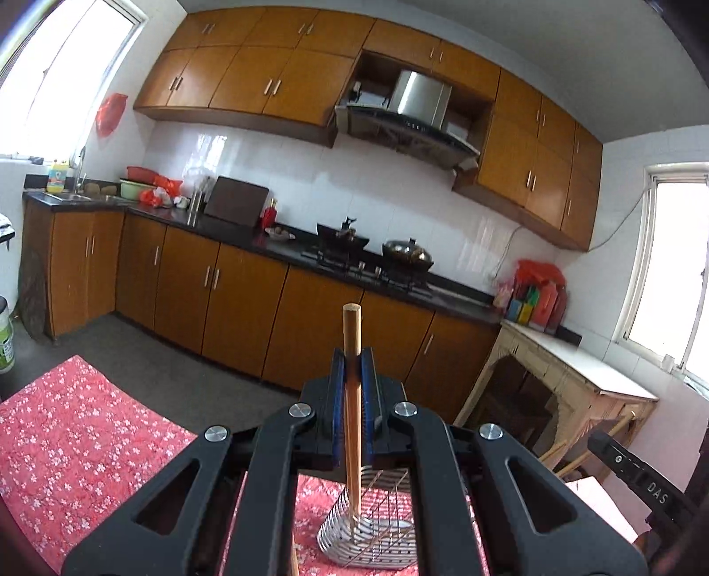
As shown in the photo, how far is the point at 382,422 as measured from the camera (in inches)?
3.09

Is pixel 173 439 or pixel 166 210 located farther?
pixel 166 210

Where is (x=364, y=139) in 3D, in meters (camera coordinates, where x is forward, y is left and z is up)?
(1.657, -0.072, 0.998)

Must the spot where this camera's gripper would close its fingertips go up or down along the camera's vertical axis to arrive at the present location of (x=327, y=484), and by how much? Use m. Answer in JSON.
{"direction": "down", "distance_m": 0.245}

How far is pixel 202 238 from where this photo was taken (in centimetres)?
122.0

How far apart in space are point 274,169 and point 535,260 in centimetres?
211.0

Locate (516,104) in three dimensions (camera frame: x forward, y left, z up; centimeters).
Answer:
(126.8, -107.5, 121.2)

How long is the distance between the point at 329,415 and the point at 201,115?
82.69 inches

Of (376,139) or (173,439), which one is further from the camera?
(376,139)

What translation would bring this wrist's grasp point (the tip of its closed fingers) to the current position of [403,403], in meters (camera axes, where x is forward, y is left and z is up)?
(-0.048, -0.016, -0.003)

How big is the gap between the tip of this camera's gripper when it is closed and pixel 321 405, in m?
0.045

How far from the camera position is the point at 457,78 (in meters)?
1.242

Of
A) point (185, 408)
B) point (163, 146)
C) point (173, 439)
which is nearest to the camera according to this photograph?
point (173, 439)

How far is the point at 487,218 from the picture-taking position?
1.788 m

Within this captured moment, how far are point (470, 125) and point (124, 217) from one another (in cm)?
242.6

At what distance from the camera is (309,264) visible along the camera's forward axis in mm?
1261

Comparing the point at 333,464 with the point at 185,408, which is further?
the point at 185,408

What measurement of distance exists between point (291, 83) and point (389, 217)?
1.086m

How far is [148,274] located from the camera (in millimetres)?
1254

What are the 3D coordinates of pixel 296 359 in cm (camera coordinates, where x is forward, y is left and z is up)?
(136.6, 29.6, -37.3)

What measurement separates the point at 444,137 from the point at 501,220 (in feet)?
2.851

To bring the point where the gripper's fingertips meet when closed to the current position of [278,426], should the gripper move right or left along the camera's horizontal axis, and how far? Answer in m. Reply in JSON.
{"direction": "left", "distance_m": 0.022}

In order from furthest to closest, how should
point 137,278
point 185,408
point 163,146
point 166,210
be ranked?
point 163,146
point 166,210
point 137,278
point 185,408

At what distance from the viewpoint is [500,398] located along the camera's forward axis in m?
1.153

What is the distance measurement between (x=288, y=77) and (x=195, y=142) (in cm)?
93.9

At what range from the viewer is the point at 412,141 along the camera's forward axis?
1425mm

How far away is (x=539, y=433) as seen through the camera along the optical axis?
3.307ft
